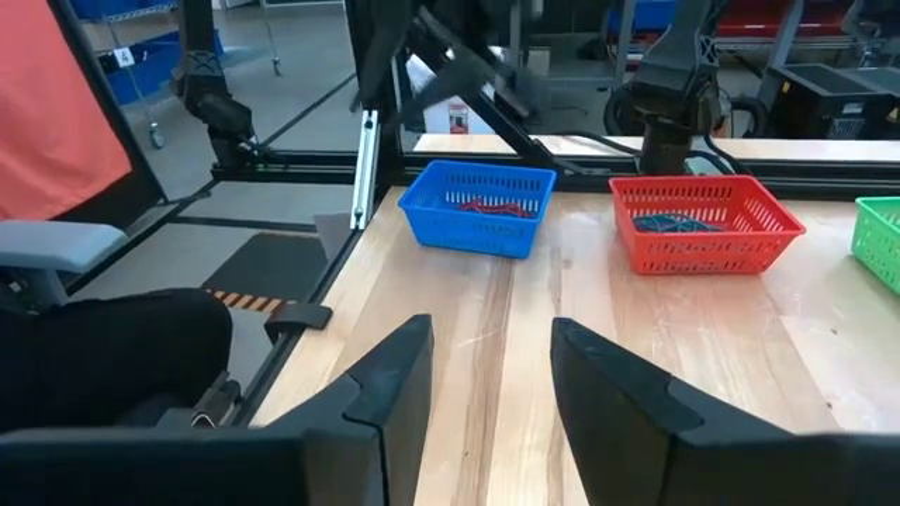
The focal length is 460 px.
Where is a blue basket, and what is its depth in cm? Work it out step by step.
Pixel: (452, 183)
Edge pixels: (403, 196), (542, 215)
Apparent span = √((542 − 403)² + (215 − 196)²) = 140 px
Actual span ≈ 16.8 cm
Depth = focal length × actual span / apparent span = 460 × 16.8 / 140 = 55.2 cm
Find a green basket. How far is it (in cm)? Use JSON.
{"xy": [876, 234], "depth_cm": 42.0}
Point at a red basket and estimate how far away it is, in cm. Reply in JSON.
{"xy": [726, 201], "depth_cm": 49.8}
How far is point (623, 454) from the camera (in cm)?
7.1
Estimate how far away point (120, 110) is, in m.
2.105
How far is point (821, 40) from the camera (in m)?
2.993
